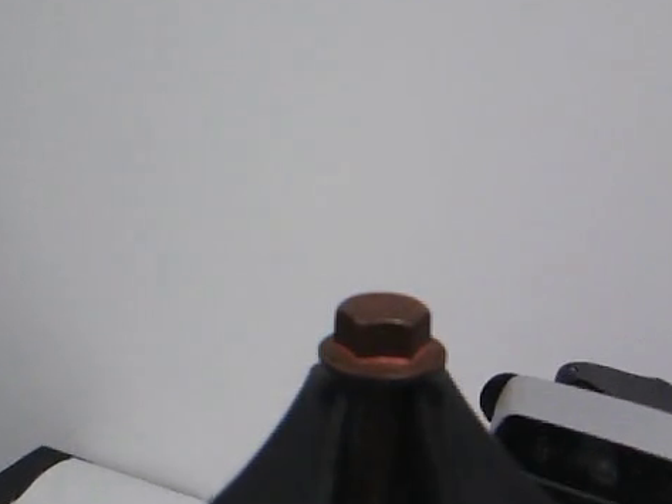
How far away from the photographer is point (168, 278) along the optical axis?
723 millimetres

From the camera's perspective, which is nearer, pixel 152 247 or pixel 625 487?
pixel 625 487

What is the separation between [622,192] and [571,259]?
2.81 inches

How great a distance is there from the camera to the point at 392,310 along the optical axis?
0.347 ft

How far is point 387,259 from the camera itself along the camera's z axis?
65.1 cm

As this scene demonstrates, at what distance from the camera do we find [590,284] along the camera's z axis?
60.7 cm

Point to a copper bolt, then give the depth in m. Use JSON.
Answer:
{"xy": [382, 330], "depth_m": 0.103}

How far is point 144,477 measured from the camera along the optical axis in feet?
2.69

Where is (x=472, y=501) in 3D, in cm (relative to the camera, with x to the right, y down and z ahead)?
(1.5, 2.7, 7.7)

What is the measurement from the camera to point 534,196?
59.5cm

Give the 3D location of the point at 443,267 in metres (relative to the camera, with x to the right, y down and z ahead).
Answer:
(0.099, 0.014, 0.638)

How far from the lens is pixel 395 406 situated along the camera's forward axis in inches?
4.01

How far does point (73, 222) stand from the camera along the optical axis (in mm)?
732

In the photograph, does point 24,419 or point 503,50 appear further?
point 24,419

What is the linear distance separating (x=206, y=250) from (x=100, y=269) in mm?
125

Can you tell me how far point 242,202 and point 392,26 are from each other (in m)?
0.22

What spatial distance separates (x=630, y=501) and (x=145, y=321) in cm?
60.4

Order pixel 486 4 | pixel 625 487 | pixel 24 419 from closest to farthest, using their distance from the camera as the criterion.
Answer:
pixel 625 487, pixel 486 4, pixel 24 419
